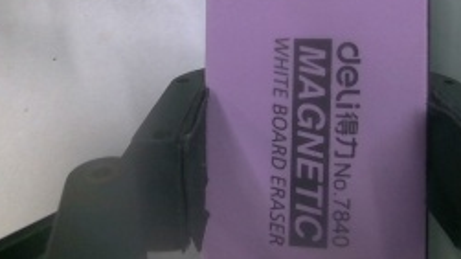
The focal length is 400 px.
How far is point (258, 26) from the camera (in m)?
0.09
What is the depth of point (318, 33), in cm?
8.3
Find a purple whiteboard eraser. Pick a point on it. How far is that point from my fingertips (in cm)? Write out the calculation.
Where the fingertips would meet: pixel (306, 98), depth ≈ 11.2 cm
Purple whiteboard eraser: pixel (316, 57), depth ≈ 8.3 cm
Ahead = object depth − fingertip depth = 8.3 − 11.2 = -2.9 cm
Right of the fingertips ≈ 0.0 cm
Down from the fingertips ≈ -1.0 cm
Total distance = √(ahead² + right² + down²) = √((-2.9)² + 0.0² + (-1.0)²) = 3.1 cm
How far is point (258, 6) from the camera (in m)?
0.09
